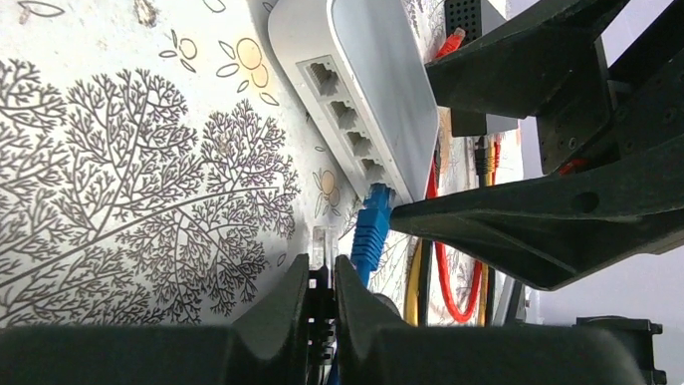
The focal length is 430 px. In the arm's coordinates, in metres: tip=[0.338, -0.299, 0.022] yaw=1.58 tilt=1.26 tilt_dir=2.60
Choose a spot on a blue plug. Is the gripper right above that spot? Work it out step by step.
Blue plug: at (369, 231)
Where the gripper would land: (298, 258)
Gap right in the picture ≈ 0.022 m
Gap up in the picture ≈ 0.010 m
Picture right, in the arm's axes = (cos(yaw), sin(yaw)) = (cos(1.58), sin(1.58)) = (-0.009, 1.000)
Picture up, in the arm's axes = (-sin(yaw), cos(yaw)) = (-1.000, -0.009)
Move = gap right × picture right + gap up × picture up = 0.022 × (-0.009, 1.000) + 0.010 × (-1.000, -0.009) = (-0.010, 0.022) m
Target = tip + move = (0.338, -0.299) + (-0.010, 0.022) = (0.328, -0.277) m
Distance to move = √((-0.010)² + 0.022²) = 0.024 m
Lined up (within 0.02 m)? 0.024 ≥ 0.02, so no
